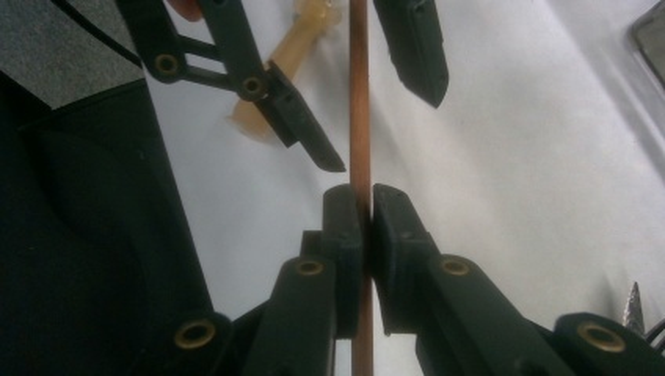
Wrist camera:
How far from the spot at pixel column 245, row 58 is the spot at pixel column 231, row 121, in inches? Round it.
3 in

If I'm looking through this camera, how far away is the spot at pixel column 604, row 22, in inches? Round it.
7 in

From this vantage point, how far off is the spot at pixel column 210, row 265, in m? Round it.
0.16 m

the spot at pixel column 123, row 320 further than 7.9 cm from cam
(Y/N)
Y

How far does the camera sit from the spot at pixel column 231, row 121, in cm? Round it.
17 cm

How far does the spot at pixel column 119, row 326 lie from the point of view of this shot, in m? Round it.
0.17 m

